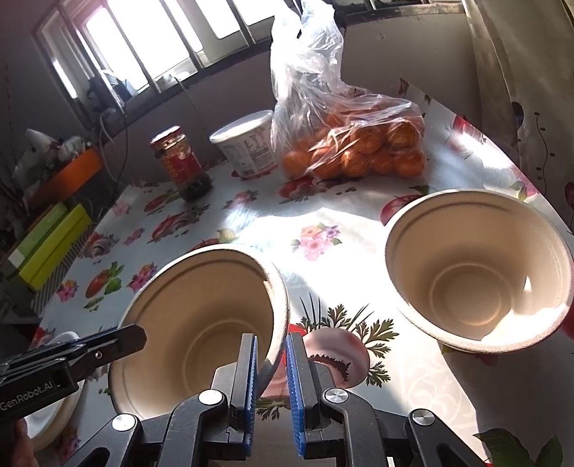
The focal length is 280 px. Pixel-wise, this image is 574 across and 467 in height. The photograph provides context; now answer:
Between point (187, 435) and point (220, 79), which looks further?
point (220, 79)

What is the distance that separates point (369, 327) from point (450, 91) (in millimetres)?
598

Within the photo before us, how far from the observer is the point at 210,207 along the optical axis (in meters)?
0.45

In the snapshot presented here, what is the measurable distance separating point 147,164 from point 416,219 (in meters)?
0.76

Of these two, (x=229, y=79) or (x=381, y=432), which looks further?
(x=229, y=79)

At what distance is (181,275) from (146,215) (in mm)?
449

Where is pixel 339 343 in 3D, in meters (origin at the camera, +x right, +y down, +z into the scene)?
(0.038, 0.075, 0.184)

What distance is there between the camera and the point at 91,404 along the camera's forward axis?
0.20 m

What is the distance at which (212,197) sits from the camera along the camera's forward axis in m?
0.48

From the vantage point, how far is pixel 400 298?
13.4cm

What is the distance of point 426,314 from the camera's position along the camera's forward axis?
0.548ft

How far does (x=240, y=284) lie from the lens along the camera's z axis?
0.18m

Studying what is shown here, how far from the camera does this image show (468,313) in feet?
0.52

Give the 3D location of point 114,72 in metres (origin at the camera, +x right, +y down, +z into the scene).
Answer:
(-0.503, -0.513, 0.640)

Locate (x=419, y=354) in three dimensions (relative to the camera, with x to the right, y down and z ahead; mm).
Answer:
(86, 74, 154)

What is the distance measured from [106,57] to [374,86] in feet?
2.52

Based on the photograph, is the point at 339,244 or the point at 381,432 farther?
the point at 339,244

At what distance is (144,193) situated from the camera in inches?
26.55

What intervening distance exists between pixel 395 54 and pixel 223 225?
20.28 inches

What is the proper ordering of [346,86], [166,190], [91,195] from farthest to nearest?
[91,195], [166,190], [346,86]

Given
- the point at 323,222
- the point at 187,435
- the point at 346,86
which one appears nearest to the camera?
the point at 187,435

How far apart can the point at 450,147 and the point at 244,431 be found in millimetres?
381

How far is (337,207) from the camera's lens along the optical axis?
0.31 meters
